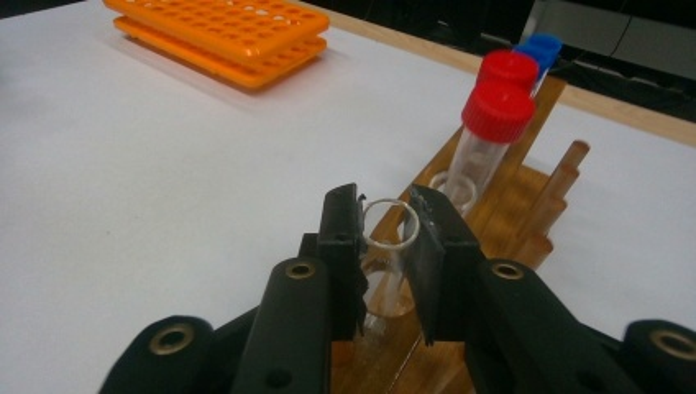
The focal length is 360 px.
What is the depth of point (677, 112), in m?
1.548
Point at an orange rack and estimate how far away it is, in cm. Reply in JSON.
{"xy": [245, 38], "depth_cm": 33.6}
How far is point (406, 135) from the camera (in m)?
0.320
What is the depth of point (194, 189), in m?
0.261
